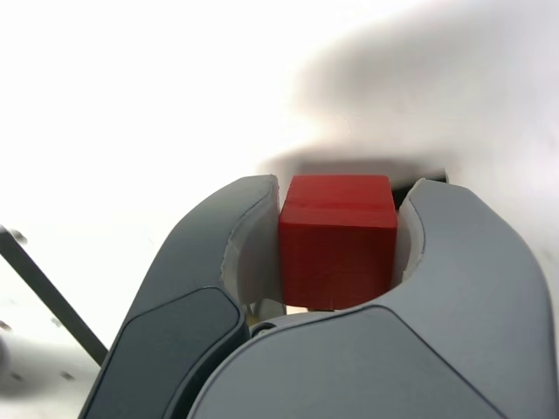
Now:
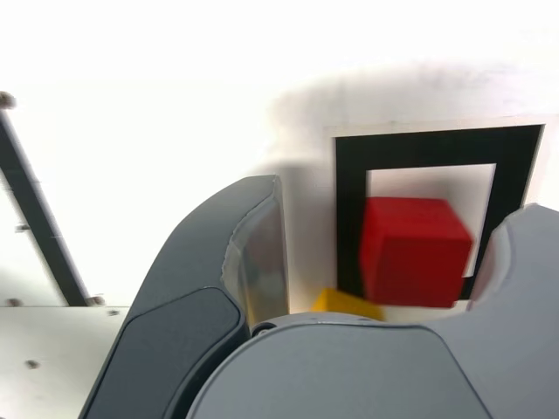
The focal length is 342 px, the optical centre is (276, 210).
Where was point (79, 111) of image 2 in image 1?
[72, 234]
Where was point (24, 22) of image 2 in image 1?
[17, 183]
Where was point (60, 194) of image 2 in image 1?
[77, 293]
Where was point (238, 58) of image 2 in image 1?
[175, 175]
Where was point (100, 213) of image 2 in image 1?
[110, 302]
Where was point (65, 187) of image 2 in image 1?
[78, 288]
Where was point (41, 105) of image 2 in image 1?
[44, 235]
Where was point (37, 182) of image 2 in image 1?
[58, 288]
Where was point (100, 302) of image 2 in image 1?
hidden
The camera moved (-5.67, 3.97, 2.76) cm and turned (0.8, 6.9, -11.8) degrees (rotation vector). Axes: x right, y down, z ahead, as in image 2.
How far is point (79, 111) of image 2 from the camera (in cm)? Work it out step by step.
Match in image 1: (72, 234)
Lens distortion: small
Corrected for the turn = (72, 234) rotated by (-0.8, -6.9, 11.8) degrees = (11, 191)
Disparity in y = 191 - 111 = 80 px
Pixels from centre = 191 - 210 = -19 px
Depth = (focal length * move down - pixels from centre * move ahead) / disparity = (342 * 3.97 - (-19) * 2.76) / 80 = (1357.74 - (-52.44)) / 80 = 1410.18 / 80 = 17.6 cm
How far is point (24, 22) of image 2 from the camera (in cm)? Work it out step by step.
Match in image 1: (17, 183)
Lens distortion: small
Corrected for the turn = (17, 183) rotated by (-0.8, -6.9, 11.8) degrees = (-41, 123)
Disparity in y = 123 - 22 = 101 px
Pixels from centre = 123 - 210 = -87 px
Depth = (focal length * move down - pixels from centre * move ahead) / disparity = (342 * 3.97 - (-87) * 2.76) / 101 = (1357.74 - (-240.12)) / 101 = 1597.86 / 101 = 15.8 cm
